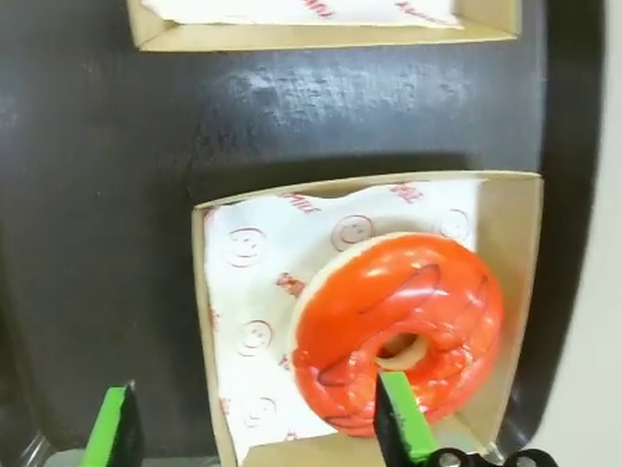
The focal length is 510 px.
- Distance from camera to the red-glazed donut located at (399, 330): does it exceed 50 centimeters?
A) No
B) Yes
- A) No
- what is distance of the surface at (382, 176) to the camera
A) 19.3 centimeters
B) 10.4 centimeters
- A) 19.3 centimeters
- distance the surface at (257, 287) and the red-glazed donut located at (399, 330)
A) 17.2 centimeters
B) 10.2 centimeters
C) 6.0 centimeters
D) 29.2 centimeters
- C) 6.0 centimeters
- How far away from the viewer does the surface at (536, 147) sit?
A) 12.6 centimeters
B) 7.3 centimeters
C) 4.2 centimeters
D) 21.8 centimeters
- D) 21.8 centimeters
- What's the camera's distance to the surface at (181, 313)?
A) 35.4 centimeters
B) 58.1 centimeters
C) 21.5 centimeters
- C) 21.5 centimeters
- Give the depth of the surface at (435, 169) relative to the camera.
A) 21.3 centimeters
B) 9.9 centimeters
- A) 21.3 centimeters
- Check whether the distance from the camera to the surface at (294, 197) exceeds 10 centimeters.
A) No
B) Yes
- B) Yes
